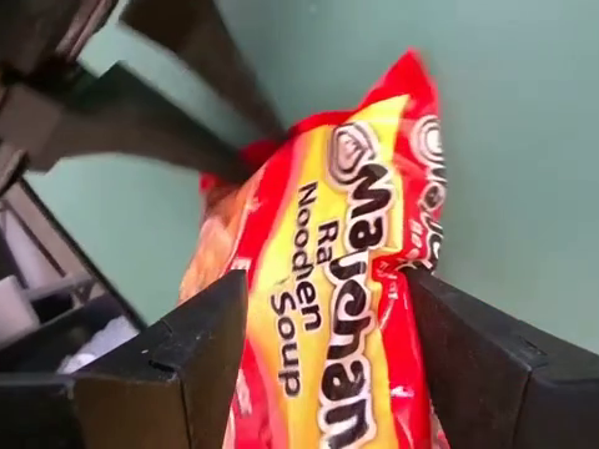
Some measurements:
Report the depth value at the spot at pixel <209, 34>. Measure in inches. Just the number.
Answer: 4.7
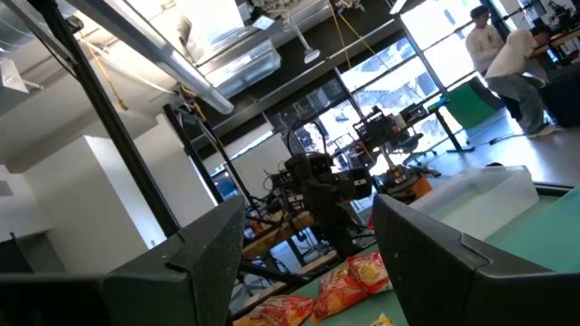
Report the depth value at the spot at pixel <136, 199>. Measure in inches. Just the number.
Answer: 121.5
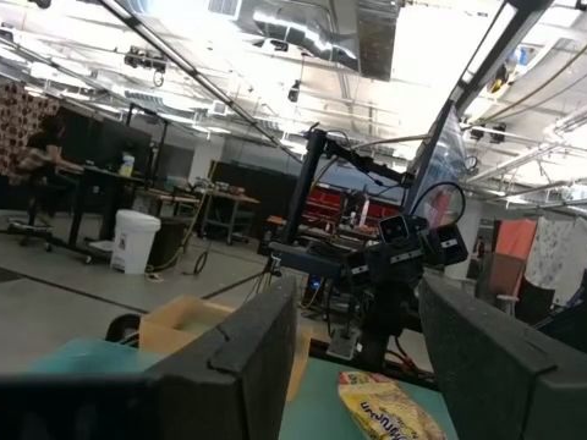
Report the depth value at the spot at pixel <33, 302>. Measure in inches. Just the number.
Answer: 111.2
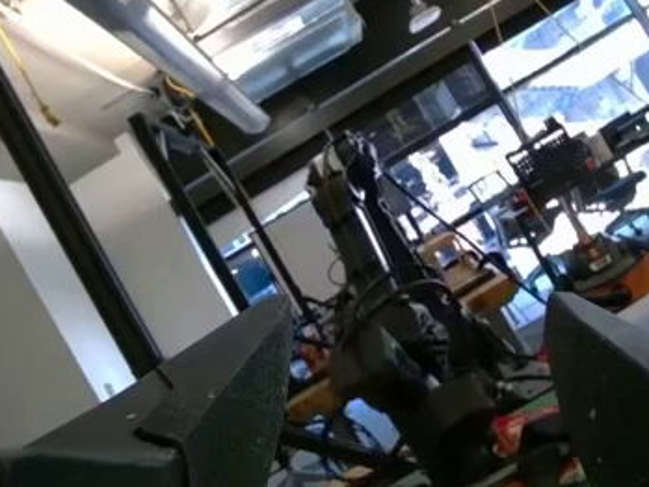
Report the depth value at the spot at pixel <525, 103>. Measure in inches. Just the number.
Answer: 159.8
